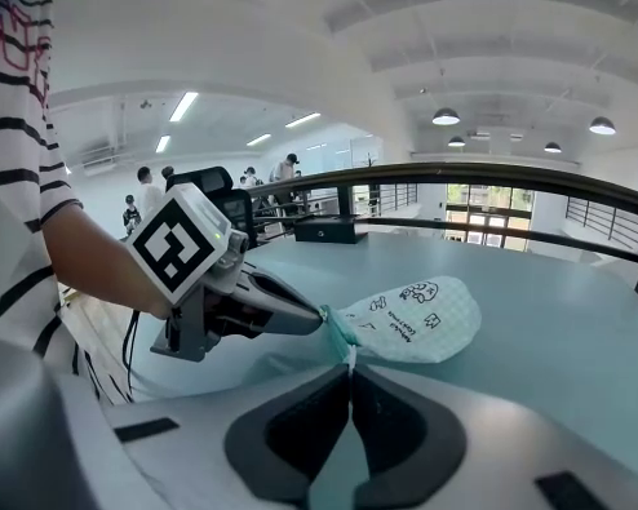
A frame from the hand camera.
Which object, the spot at pixel 508,131 or the spot at pixel 406,269, has more distance to the camera?
=> The spot at pixel 508,131.
is the spot at pixel 425,260 closer than 250 millimetres to the camera
Answer yes or no.
=> No.
Estimate the camera's range to the spot at pixel 240,244. Roughly is fine.
=> It's 204 millimetres away.
Estimate depth: the spot at pixel 470,112. Roughly is fine.
=> It's 3793 millimetres away.
Order the spot at pixel 469,115 and the spot at pixel 344,242 by distance to the camera: which is closest?
=> It's the spot at pixel 344,242.
How far would I have to move to get from the spot at pixel 508,131 to the spot at pixel 469,115 in a straight line? Roughly is fine.
=> Roughly 1327 millimetres in a straight line.
